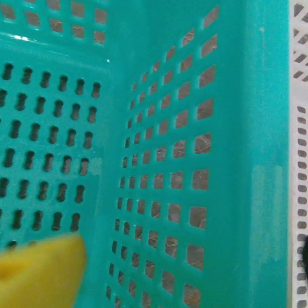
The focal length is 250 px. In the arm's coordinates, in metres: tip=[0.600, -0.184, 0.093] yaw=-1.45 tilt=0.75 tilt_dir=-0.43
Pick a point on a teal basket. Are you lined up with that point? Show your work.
Teal basket: at (269, 128)
Going straight down, the gripper lands at: (192, 248)
Offset right in the image ≈ -0.001 m
Offset up in the image ≈ 0.034 m
Image right, in the arm's axes = (cos(yaw), sin(yaw)) = (cos(-1.45), sin(-1.45)) = (0.121, -0.993)
Image up, in the arm's axes = (-sin(yaw), cos(yaw)) = (0.993, 0.121)
Move = offset right * image right + offset up * image up = -0.001 * (0.121, -0.993) + 0.034 * (0.993, 0.121) = (0.034, 0.005) m
Target = tip + move = (0.600, -0.184) + (0.034, 0.005) = (0.634, -0.179) m
Distance to move = sqrt(0.034^2 + 0.005^2) = 0.034 m
Lined up (within 0.02 m)? 0.034 >= 0.02, so no
